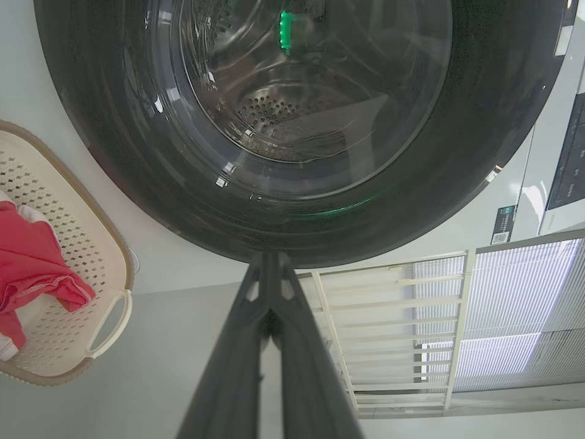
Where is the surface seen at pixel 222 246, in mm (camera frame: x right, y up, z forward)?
(-97, -37, 403)

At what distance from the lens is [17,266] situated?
1.063 ft

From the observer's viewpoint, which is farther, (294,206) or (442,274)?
(442,274)

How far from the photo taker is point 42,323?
403mm

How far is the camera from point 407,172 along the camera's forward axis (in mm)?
372

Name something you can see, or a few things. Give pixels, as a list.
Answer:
- steel drum (275,116)

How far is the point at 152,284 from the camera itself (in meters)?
0.486

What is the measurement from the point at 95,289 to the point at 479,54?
0.582m

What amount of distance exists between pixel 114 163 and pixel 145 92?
0.095 metres

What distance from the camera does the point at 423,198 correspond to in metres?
0.367

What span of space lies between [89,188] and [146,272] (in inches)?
6.24

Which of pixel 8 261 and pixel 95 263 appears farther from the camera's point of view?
pixel 95 263

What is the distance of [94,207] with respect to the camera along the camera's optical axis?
41.3cm

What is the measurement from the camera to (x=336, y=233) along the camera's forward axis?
415 mm

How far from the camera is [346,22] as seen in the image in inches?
12.78

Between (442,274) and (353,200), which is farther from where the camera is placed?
(442,274)

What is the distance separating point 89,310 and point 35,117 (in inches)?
11.37

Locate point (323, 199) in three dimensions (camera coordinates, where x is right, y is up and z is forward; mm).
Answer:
(42, 28, 420)
